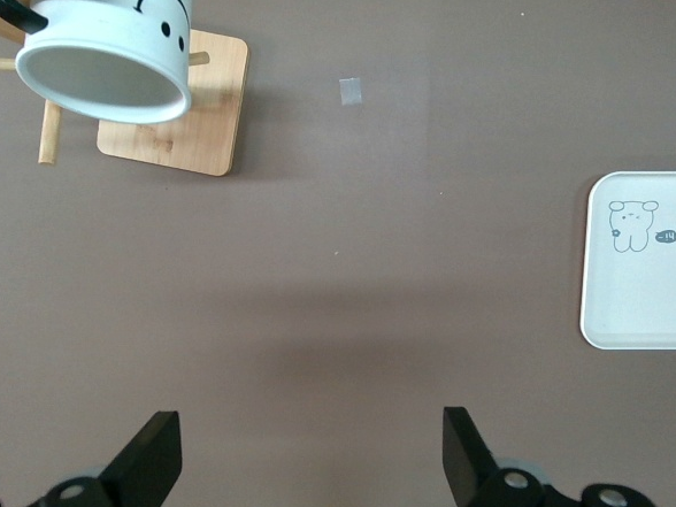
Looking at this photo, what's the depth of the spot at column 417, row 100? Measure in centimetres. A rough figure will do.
52 centimetres.
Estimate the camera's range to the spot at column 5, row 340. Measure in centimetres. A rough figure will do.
57 centimetres.
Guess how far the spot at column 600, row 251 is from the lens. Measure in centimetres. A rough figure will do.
54 centimetres.
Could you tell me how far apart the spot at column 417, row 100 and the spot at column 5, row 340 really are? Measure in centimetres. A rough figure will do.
60 centimetres.
